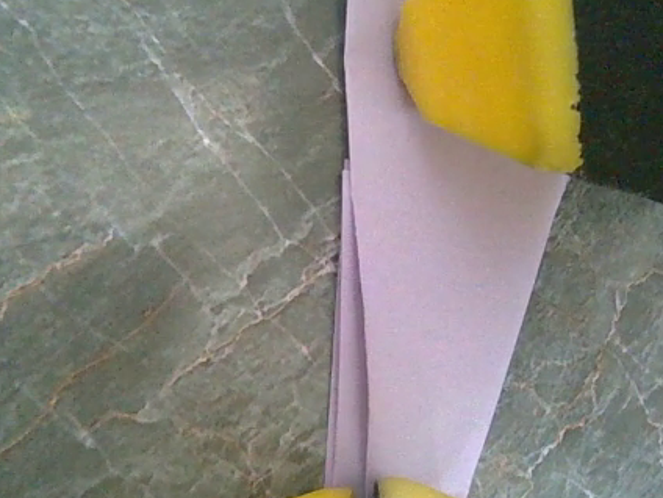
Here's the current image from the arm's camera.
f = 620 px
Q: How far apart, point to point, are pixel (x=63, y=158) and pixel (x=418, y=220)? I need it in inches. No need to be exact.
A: About 2 in.
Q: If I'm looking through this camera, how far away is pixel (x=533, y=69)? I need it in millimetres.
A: It's about 70 mm away.
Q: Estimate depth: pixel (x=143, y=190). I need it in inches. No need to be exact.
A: Somewhere near 3 in.
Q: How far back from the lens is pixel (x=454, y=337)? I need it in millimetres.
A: Roughly 100 mm.
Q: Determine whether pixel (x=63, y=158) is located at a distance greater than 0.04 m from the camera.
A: yes
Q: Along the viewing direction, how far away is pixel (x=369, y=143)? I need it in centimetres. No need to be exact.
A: 10 cm or so.
